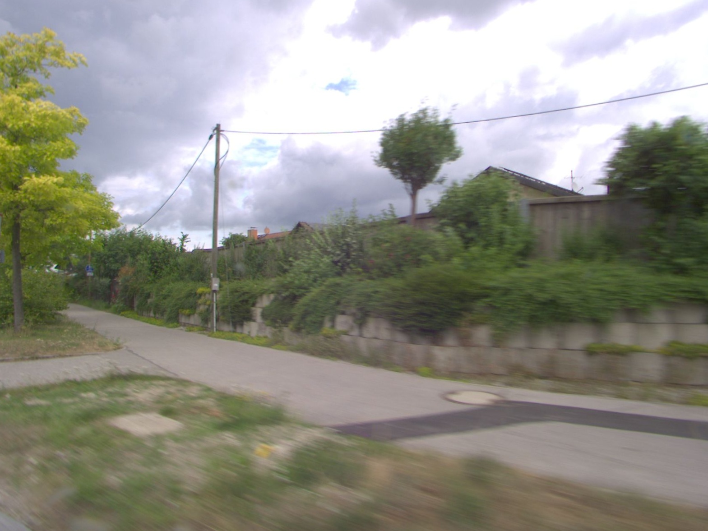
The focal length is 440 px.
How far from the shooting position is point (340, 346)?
8.87m

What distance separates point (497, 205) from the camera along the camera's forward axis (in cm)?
851

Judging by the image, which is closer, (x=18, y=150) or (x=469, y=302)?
(x=469, y=302)

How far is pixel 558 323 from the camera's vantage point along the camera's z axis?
271 inches

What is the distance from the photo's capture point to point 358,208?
41.7ft

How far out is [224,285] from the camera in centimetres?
1585

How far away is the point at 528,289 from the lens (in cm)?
696

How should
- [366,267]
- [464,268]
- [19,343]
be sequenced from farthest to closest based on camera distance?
[366,267] → [19,343] → [464,268]

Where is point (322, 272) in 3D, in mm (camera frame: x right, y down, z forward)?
(-797, 169, 11105)

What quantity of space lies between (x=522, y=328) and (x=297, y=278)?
5903mm

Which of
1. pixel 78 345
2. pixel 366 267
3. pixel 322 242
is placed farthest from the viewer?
pixel 366 267

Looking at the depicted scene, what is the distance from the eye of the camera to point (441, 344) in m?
7.32

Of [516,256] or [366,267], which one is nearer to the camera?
[516,256]

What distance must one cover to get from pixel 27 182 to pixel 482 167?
993cm

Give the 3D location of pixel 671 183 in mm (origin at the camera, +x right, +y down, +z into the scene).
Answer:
(5215, -1289, 7428)

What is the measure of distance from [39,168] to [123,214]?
3424mm

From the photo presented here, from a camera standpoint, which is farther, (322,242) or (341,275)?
(322,242)

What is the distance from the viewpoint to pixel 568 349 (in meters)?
6.64

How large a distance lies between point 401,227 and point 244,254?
8025mm

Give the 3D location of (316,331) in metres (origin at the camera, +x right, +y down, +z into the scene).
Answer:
(-0.85, 1.43, 9.99)

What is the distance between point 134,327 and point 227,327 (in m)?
3.97

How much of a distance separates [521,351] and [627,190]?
3580mm

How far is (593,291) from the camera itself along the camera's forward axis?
6.69 meters
